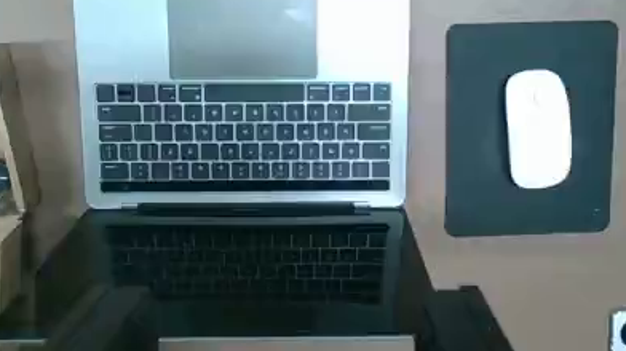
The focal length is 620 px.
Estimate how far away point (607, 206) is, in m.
0.61
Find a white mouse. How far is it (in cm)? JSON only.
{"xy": [537, 96], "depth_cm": 56.7}
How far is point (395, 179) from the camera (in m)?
0.59
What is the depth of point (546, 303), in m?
0.62
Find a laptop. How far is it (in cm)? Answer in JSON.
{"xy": [246, 104], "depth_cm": 57.8}
